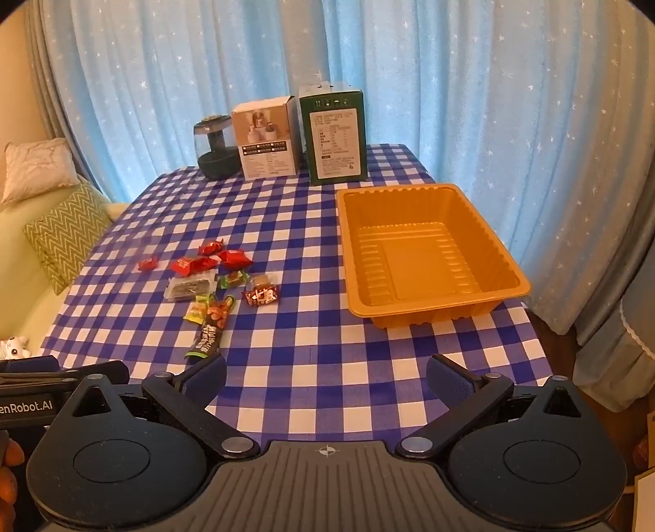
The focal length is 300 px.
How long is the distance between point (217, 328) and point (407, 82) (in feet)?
2.584

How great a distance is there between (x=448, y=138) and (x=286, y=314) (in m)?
0.775

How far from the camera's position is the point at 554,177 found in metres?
0.781

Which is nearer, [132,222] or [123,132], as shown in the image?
[132,222]

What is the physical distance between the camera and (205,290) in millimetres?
427

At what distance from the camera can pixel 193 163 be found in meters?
1.093

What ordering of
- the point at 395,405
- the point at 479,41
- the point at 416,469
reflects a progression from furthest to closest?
the point at 479,41 → the point at 395,405 → the point at 416,469

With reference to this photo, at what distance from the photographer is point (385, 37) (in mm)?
615

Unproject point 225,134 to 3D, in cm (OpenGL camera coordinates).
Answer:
(-26.7, 39.7, -71.5)

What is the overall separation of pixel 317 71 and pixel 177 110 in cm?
59.1

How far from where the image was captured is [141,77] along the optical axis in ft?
2.676

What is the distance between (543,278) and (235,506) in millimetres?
1434

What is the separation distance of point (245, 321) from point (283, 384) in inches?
4.40

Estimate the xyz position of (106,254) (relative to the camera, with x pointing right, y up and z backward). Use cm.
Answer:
(-49.2, 6.5, -55.7)

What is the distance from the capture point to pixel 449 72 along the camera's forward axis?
2.208ft

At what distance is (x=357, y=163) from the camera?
62.1 centimetres

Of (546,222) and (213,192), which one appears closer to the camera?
(213,192)

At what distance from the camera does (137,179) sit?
1.220 metres

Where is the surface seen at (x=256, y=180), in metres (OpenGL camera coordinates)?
(-0.170, 0.252, -0.710)

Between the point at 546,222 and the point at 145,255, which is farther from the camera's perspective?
the point at 546,222

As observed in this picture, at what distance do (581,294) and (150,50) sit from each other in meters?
1.936

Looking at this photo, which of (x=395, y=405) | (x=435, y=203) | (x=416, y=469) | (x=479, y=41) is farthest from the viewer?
(x=479, y=41)

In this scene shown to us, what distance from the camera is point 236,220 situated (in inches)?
22.78
